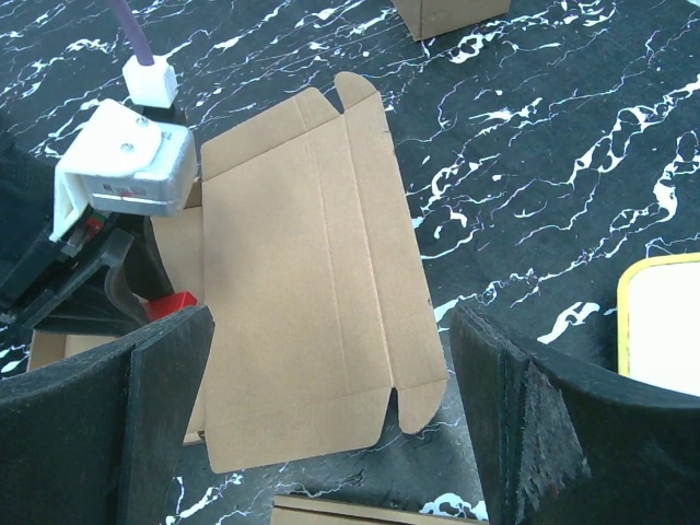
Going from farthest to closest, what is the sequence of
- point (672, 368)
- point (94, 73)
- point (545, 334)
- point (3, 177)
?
point (94, 73)
point (545, 334)
point (672, 368)
point (3, 177)

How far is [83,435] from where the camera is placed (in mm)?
77

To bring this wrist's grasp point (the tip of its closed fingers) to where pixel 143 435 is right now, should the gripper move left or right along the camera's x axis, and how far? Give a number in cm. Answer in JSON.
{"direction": "left", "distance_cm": 4.1}

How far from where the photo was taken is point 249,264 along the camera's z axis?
0.29 meters

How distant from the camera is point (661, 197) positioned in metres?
0.32

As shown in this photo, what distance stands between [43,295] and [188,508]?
16.5 cm

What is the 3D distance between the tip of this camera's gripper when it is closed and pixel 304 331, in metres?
0.11

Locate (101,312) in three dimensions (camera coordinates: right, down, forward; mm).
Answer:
(-153, 28, 261)

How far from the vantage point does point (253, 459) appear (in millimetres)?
241

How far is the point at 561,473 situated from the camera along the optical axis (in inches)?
3.03

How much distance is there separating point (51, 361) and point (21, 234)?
16.0cm

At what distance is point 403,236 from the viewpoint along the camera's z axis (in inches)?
9.83

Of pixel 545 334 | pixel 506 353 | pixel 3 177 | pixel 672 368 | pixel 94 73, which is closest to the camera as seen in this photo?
pixel 506 353

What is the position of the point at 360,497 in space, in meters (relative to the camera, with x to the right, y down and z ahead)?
(0.006, 0.145, 0.269)

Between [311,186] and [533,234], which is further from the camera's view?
[533,234]

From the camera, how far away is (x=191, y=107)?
0.43 metres

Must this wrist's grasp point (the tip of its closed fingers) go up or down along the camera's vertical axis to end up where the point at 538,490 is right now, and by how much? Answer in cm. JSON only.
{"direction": "down", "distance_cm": 2.9}

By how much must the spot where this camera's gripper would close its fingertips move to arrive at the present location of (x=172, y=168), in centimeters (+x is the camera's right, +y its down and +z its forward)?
(-7.1, -6.0, 4.1)

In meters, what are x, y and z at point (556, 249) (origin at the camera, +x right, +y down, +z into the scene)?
(0.150, -0.012, 0.314)

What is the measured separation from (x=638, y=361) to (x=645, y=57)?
28.4 cm

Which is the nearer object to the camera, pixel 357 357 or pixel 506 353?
pixel 506 353

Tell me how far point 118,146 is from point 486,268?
245 millimetres

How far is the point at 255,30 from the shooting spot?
18.25 inches

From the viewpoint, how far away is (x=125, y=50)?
484 mm

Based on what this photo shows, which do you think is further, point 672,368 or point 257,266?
point 257,266

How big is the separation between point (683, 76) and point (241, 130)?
369 millimetres

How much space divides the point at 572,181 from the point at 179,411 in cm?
32.5
